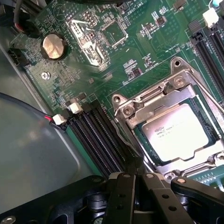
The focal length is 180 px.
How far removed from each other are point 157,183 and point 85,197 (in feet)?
0.13

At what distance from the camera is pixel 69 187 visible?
9.6cm

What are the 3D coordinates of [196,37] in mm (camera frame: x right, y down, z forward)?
(56, -49, 119)

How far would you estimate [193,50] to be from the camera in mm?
133

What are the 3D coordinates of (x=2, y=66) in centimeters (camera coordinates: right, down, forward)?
(-9.5, -4.0, 16.1)

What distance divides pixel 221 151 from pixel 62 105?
0.14 metres

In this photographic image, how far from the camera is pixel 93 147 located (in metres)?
0.18

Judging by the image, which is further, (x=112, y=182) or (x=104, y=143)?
(x=104, y=143)

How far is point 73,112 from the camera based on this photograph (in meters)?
0.15

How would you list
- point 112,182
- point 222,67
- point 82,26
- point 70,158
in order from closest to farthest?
point 112,182
point 222,67
point 82,26
point 70,158

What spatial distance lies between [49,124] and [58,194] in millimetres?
92

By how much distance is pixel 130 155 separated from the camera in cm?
17.0

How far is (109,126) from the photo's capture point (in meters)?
0.17

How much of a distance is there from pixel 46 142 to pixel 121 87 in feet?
0.26

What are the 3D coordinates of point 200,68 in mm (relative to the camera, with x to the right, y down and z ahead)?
(66, -33, 134)

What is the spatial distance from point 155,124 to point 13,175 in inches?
4.27

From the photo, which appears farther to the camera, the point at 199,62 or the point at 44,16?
the point at 44,16

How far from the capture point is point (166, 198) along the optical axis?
0.277 ft

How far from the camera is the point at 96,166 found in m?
0.18

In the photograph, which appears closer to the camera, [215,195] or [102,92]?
[215,195]

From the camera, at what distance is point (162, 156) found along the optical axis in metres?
0.15

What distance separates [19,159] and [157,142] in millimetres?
106

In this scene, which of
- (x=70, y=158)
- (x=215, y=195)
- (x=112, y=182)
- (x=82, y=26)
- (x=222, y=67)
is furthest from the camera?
(x=70, y=158)
